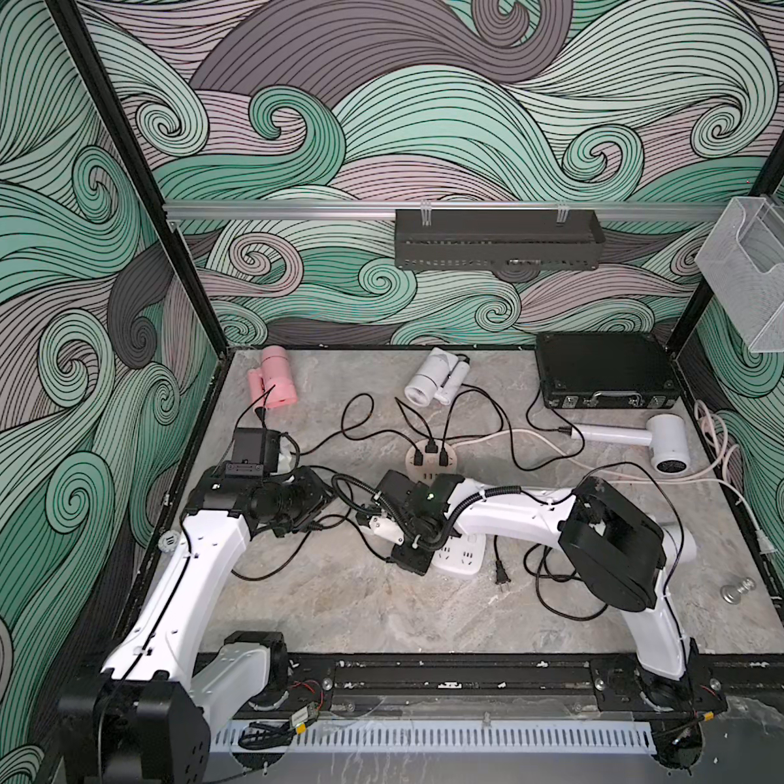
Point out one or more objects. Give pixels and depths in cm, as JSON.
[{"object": "black corner frame post", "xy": [688, 327], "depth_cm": 119.2}, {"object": "black left corner post", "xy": [176, 243], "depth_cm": 101.5}, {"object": "black base rail", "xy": [553, 685], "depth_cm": 75.9}]
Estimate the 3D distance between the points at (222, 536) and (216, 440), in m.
0.600
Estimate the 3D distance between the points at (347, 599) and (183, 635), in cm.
44.4
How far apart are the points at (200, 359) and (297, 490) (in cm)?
64.0
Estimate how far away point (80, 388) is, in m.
0.775
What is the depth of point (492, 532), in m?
0.604
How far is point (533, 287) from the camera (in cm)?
114.8
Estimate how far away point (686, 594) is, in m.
0.841
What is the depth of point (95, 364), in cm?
81.4
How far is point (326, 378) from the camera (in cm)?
118.2
